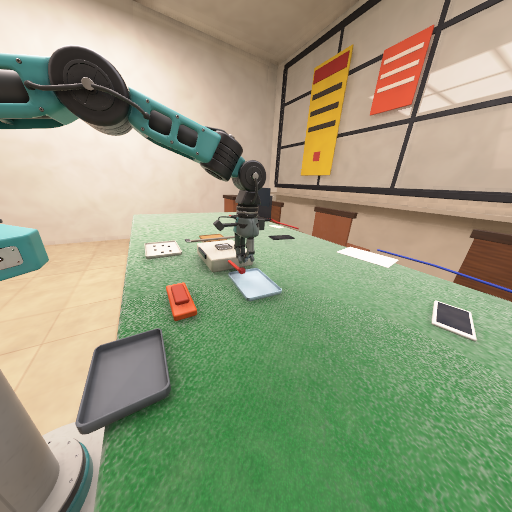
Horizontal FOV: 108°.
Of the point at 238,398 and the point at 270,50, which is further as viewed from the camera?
the point at 270,50

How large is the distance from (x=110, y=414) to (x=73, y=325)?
1644 mm

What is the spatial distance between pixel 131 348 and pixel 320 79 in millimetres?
3975

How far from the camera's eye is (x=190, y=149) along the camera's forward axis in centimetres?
37.7

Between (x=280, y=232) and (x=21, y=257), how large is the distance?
1070mm

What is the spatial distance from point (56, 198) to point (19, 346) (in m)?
2.54

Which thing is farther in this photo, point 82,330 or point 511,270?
point 82,330

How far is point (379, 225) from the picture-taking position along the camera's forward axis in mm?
2453

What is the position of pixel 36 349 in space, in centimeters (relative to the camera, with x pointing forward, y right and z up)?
(115.0, -136.4, -58.1)

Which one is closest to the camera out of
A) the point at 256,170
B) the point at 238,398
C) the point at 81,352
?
the point at 238,398

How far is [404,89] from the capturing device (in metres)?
2.00

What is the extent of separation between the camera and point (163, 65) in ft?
9.23

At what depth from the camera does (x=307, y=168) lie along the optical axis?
3287 millimetres

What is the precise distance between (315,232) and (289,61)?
11.678 feet

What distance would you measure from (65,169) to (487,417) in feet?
13.64

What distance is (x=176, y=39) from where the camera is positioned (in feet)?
9.16

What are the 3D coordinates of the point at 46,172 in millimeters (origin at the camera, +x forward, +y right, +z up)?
(2579, -2918, 1163)

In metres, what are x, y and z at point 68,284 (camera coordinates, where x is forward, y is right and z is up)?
(1.847, -1.870, -0.284)

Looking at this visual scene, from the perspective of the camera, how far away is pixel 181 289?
0.46 meters

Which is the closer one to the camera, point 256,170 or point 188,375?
point 188,375

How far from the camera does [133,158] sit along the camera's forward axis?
299.9 centimetres

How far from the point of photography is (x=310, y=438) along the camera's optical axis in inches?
8.90

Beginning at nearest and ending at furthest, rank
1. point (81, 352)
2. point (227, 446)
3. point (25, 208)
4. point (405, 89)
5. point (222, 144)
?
point (227, 446) < point (222, 144) < point (81, 352) < point (405, 89) < point (25, 208)
